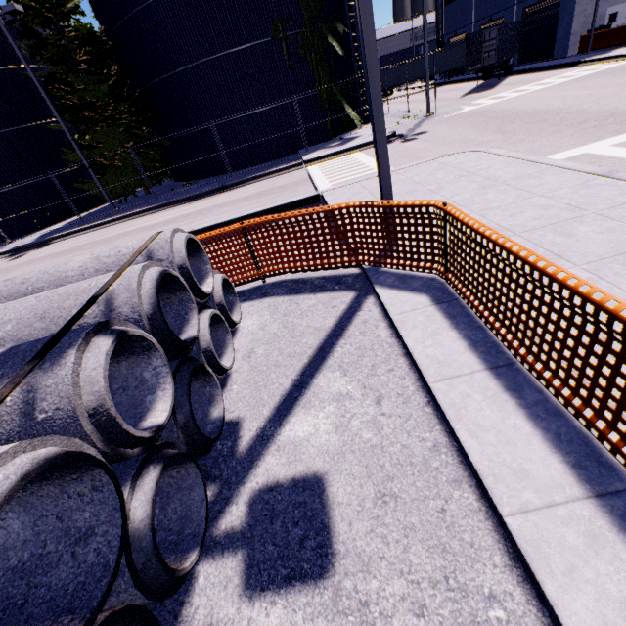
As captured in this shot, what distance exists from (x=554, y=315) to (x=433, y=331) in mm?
1289

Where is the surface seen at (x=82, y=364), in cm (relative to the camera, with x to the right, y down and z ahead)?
(-149, 33, 203)

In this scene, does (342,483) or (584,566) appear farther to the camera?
(342,483)

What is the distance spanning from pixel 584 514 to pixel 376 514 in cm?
138

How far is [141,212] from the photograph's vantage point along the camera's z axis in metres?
17.5

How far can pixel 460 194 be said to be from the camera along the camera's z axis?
7227 millimetres

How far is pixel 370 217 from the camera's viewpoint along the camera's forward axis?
5.02 m

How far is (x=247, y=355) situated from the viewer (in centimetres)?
458

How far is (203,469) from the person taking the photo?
3219 mm

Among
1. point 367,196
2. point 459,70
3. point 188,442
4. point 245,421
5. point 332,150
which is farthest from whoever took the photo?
point 459,70

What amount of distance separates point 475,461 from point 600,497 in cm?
75

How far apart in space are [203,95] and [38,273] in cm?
2035

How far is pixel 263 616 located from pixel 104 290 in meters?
2.76

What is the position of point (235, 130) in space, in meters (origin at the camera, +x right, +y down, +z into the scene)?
(-5.03, -11.80, 20.25)

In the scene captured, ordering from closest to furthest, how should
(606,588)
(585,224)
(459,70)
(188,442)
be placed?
1. (606,588)
2. (188,442)
3. (585,224)
4. (459,70)

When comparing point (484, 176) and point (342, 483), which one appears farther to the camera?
point (484, 176)

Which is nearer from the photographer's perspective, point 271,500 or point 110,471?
point 110,471

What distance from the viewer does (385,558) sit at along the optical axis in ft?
7.38

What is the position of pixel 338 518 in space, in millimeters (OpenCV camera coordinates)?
(210, 1668, 2535)

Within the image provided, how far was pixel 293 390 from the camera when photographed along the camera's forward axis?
12.4 ft

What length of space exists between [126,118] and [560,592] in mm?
27501

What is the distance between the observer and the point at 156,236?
12.6 ft

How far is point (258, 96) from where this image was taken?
1928cm
